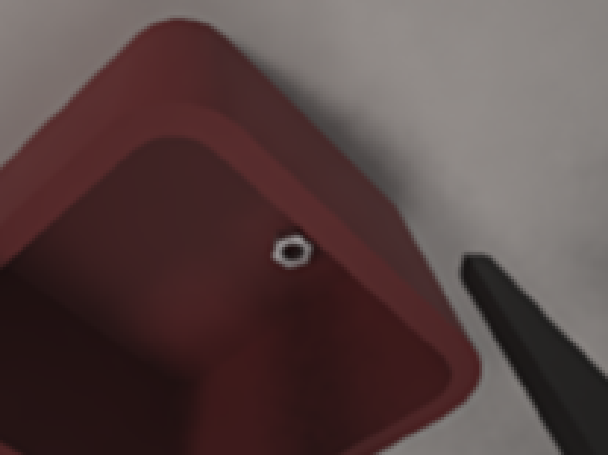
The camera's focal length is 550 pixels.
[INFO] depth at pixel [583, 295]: 7.9 inches
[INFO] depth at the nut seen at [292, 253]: 6.5 inches
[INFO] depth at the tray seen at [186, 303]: 6.9 inches
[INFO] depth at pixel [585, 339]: 8.4 inches
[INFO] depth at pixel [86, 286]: 6.4 inches
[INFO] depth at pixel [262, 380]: 7.0 inches
